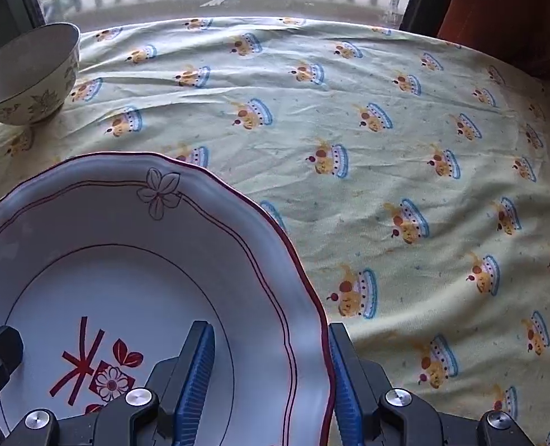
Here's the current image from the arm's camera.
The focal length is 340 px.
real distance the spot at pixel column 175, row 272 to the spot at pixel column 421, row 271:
19.0 centimeters
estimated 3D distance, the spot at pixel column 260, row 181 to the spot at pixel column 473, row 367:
22.1 centimeters
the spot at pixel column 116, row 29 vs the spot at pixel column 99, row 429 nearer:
the spot at pixel column 99, row 429
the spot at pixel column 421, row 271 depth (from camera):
24.4 centimeters
